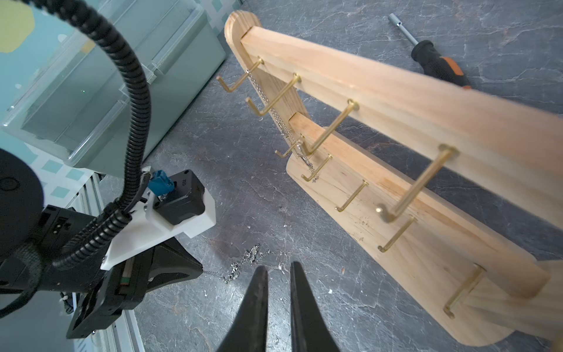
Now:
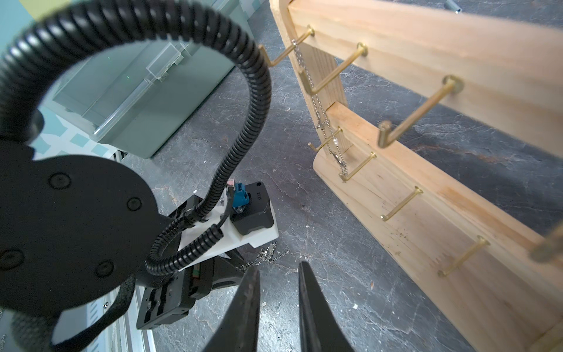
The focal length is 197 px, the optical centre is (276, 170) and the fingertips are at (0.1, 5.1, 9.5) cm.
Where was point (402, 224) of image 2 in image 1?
[363, 213]
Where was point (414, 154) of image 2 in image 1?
[360, 152]
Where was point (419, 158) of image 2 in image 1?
[363, 156]
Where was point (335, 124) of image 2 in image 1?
[297, 131]
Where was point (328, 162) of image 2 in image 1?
[299, 165]
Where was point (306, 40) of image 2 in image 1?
[259, 67]
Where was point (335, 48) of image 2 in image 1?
[280, 75]
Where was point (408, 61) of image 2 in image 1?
[326, 88]
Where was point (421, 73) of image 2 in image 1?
[335, 96]
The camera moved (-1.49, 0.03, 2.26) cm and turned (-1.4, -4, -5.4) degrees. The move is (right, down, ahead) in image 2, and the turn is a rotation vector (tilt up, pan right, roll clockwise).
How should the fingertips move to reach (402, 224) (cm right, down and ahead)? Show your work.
Match in image 1: (363, 213)
Lens distortion: small
With the camera's turn undone = (363, 213) rotated by (1.4, 4, 5.4) degrees = (375, 218)
Shift in x = 375 − 402 = -27 px
Pixels from centre = 375 − 276 = 99 px
Depth = (focal length × move right − pixels from centre × move ahead) / shift = (197 × (-1.49) − 99 × 2.26) / (-27) = (-293.53 − 223.74) / (-27) = -517.27 / (-27) = 19.2 cm
Right of the camera ≈ 12.3 cm
Down from the camera ≈ 4.9 cm
Offset = (right, down, depth) − fingertips = (12.3, 4.9, 19.2) − (0.1, 5.1, 9.5) = (12.2, -0.2, 9.7) cm
Is that point where the fingertips would close? no
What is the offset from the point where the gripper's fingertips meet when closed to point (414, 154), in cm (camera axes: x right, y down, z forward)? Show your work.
Match in image 1: (360, 152)
Lens distortion: small
With the camera's turn undone = (360, 152) rotated by (1.4, 4, 5.4) degrees = (379, 155)
Shift in x = 379 − 414 = -35 px
Pixels from centre = 379 − 276 = 103 px
Depth = (focal length × move right − pixels from centre × move ahead) / shift = (197 × (-1.49) − 103 × 2.26) / (-35) = (-293.53 − 232.78) / (-35) = -526.31 / (-35) = 15.0 cm
Right of the camera = (x − centre x) × depth / focal length = (414 − 276) × 15.0 / 197 = 10.5 cm
Down from the camera = (y − centre y) × depth / focal length = (154 − 170) × 15.0 / 197 = -1.2 cm
Offset = (right, down, depth) − fingertips = (10.5, -1.2, 15.0) − (0.1, 5.1, 9.5) = (10.4, -6.3, 5.5) cm
Is that point where the fingertips would close? no
